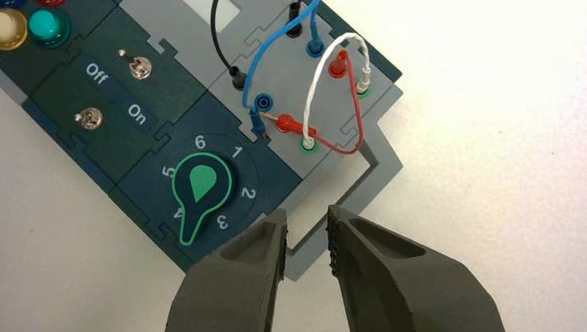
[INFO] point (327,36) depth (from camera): 26.0 centimeters.
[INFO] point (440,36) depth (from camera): 34.4 centimeters.
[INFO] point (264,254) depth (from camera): 9.3 centimeters.
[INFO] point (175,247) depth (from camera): 25.5 centimeters.
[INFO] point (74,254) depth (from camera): 34.5 centimeters.
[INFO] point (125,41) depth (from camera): 26.2 centimeters.
